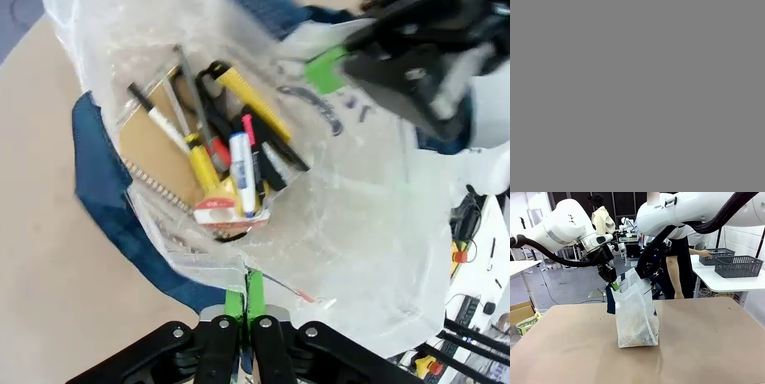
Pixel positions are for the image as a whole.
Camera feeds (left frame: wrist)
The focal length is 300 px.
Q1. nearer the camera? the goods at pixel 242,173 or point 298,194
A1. the goods at pixel 242,173

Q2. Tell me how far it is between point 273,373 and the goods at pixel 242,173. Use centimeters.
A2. 29.0 cm

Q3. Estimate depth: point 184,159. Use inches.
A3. 15.4 in

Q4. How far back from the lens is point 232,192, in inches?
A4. 14.2 in

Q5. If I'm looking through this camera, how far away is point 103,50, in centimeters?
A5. 33.2 cm

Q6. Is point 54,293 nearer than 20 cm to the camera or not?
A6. nope

